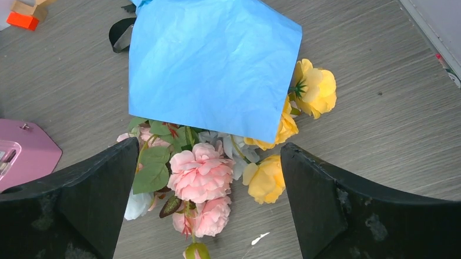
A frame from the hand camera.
> Sideways bump of the pink metronome with the gripper: trailing edge is left or right, camera view?
(a) right (b) left
(a) right
> If the camera pans left, will the pink metronome drift toward the middle of the frame?
(a) no (b) yes
(b) yes
